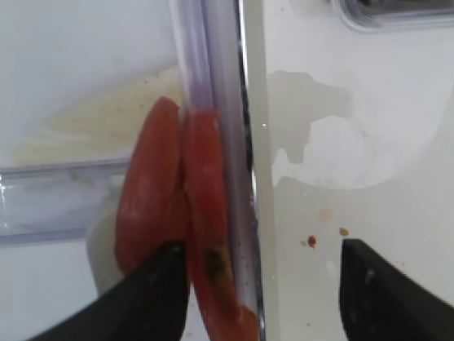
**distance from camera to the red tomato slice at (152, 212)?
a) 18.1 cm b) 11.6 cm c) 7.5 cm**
b

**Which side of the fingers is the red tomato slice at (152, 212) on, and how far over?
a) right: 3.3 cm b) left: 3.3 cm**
b

